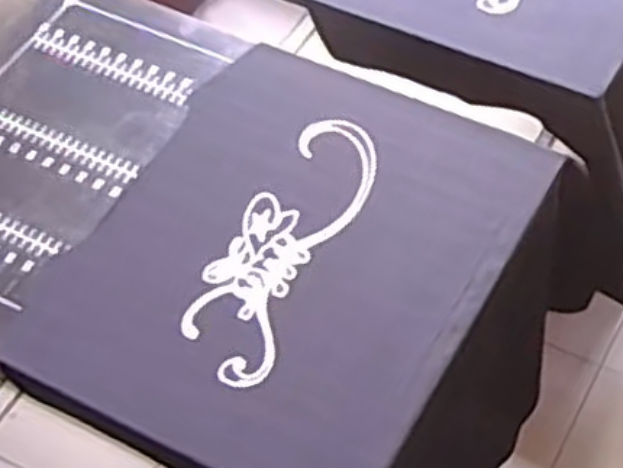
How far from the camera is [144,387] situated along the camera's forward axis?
2.743 ft

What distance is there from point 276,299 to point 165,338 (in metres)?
0.098

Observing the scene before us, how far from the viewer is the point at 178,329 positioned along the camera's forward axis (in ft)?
2.804

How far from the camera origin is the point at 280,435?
30.93 inches

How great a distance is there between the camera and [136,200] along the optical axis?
0.957 meters

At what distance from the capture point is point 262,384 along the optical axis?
32.03 inches

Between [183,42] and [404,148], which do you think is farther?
[183,42]

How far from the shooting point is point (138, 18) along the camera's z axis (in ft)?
3.625

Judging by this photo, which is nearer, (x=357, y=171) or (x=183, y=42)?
(x=357, y=171)

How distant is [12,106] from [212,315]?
36.9 cm

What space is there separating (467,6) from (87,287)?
47.9cm

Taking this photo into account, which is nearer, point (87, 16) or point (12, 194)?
point (12, 194)

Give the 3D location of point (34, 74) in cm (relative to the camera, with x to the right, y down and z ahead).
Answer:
(-28.8, -16.8, 110.0)

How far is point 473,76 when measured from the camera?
996 mm

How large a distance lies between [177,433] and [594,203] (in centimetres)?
47.3

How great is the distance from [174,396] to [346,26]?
0.457 m

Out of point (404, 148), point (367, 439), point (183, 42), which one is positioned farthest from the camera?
point (183, 42)

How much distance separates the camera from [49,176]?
0.993m

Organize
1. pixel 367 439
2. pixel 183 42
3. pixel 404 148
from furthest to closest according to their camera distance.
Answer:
pixel 183 42 → pixel 404 148 → pixel 367 439

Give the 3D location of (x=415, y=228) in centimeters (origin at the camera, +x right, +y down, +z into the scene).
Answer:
(9.3, -0.5, 85.6)

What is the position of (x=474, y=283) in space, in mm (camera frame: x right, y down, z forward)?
(141, 42, 818)

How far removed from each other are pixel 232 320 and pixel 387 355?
0.468 ft

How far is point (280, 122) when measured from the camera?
0.962 m
